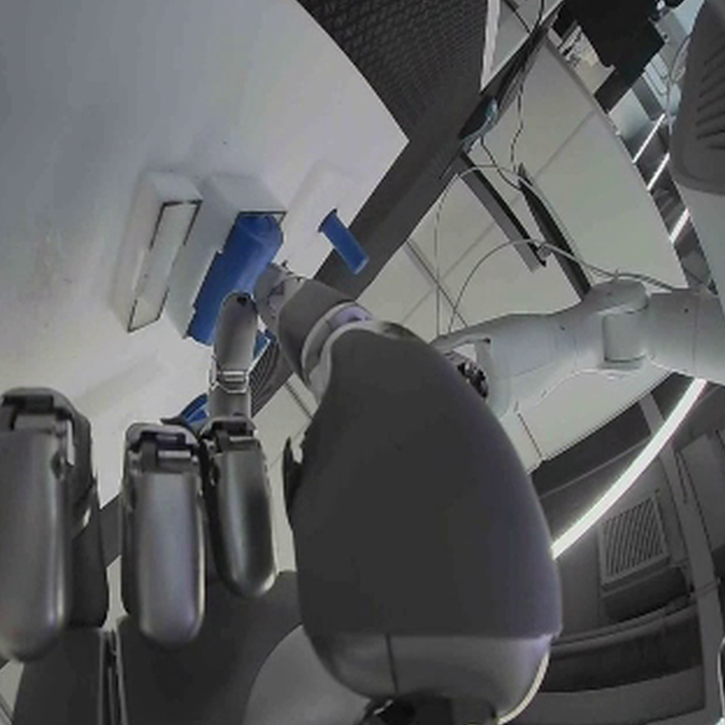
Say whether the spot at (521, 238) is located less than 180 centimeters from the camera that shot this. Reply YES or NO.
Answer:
YES.
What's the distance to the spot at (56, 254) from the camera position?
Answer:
6 centimeters.
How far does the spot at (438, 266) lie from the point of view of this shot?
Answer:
139 centimeters.
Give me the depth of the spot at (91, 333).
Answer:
10 centimeters.
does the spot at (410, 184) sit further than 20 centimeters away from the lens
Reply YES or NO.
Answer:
YES.
